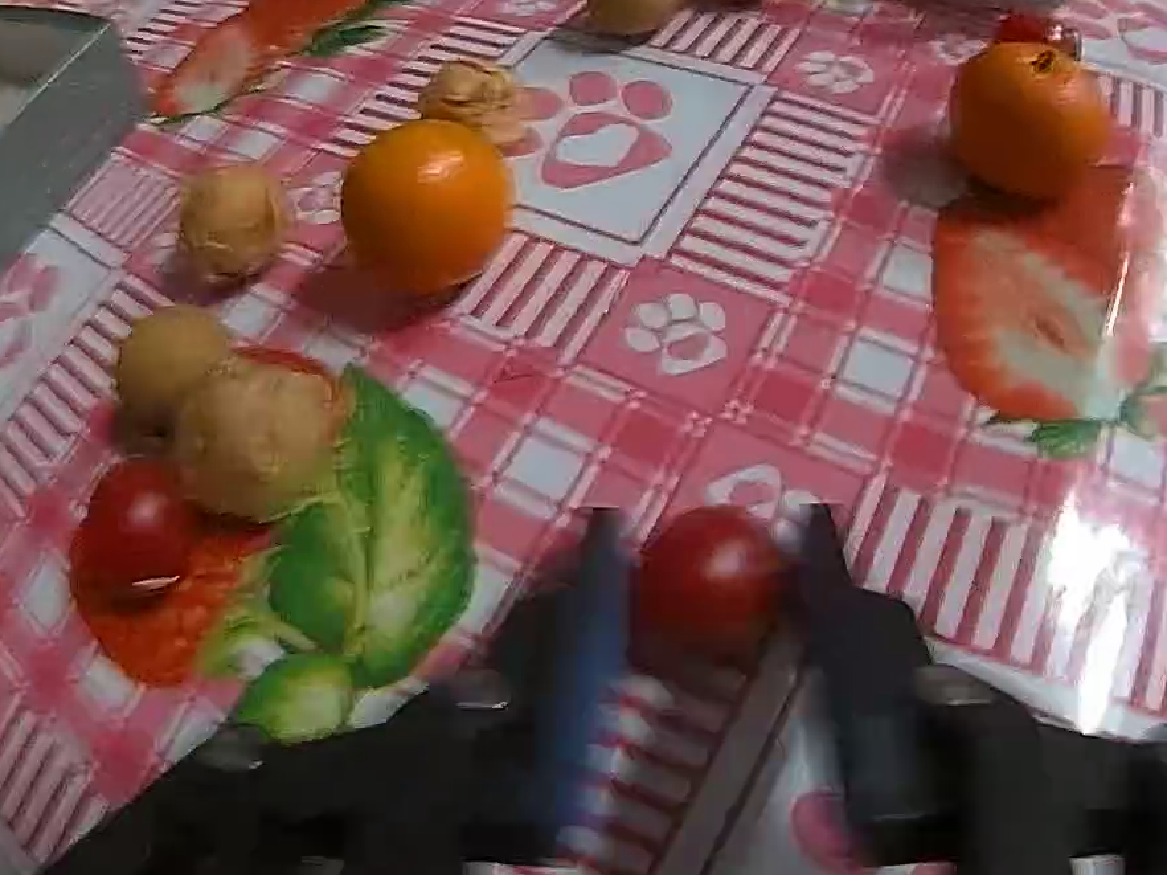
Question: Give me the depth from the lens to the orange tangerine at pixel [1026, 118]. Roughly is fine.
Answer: 6 inches

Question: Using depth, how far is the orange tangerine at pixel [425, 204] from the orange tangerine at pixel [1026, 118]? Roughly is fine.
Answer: 5 inches

